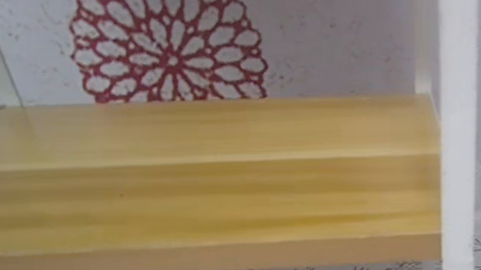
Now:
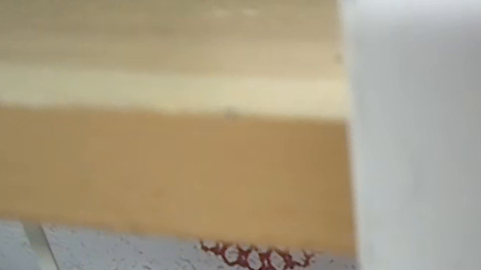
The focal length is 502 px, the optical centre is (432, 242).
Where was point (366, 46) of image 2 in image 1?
out of view
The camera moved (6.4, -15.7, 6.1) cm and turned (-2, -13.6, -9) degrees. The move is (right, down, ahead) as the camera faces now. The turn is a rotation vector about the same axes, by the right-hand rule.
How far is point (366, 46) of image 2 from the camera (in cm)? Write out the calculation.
In image 1: out of view, so can't triangulate
Depth by eye ~ 4.0 cm
